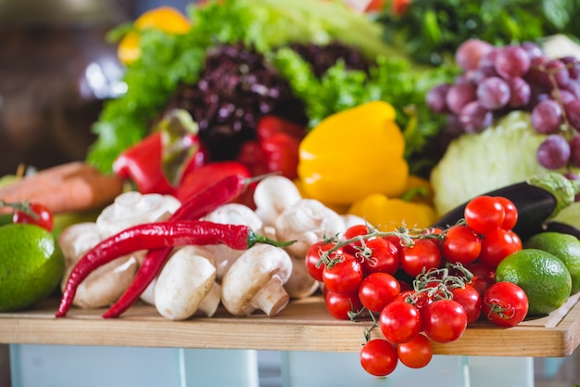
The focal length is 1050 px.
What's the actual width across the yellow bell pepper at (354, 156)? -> 8.3 centimetres wide.
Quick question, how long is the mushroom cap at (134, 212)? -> About 5.5 centimetres, I think.
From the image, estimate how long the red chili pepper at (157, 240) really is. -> I'd guess 13.8 centimetres.
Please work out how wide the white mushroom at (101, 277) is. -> Around 5.5 centimetres across.
